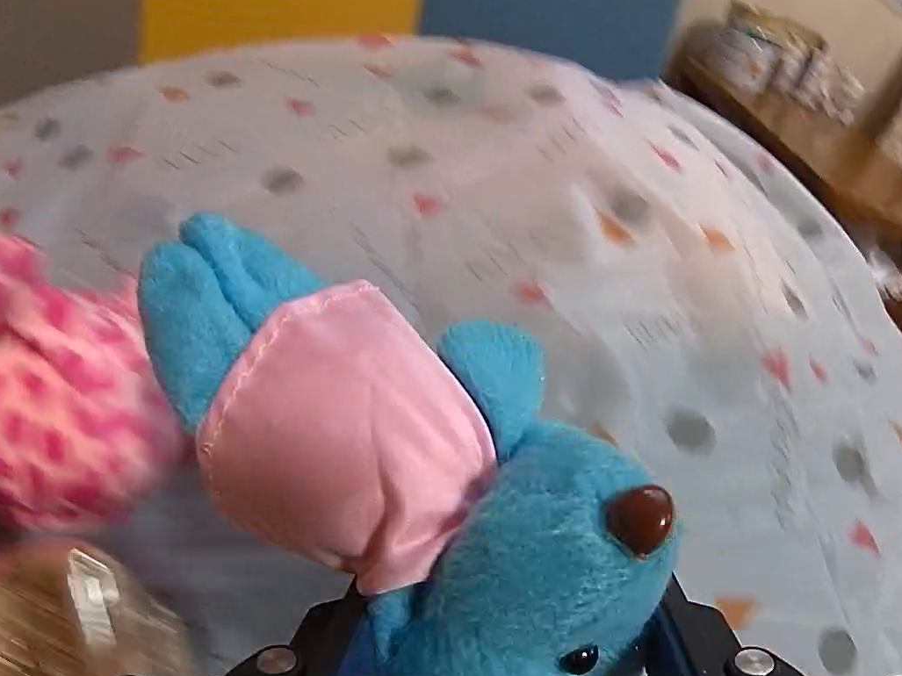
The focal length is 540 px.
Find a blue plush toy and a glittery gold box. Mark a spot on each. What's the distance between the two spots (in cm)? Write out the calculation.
Blue plush toy: at (509, 552), depth ≈ 8.2 cm
Glittery gold box: at (66, 592), depth ≈ 10.2 cm
Difference in the image plane ≈ 12.2 cm
Depth difference = 10.2 - 8.2 = 2.0 cm
Straight-line distance = sqrt(difference in the image plane^2 + depth difference^2) = sqrt(12.2^2 + 2.0^2) = 12.4 cm
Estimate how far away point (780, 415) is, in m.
0.331
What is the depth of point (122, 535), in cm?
19.9
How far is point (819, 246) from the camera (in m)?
0.531
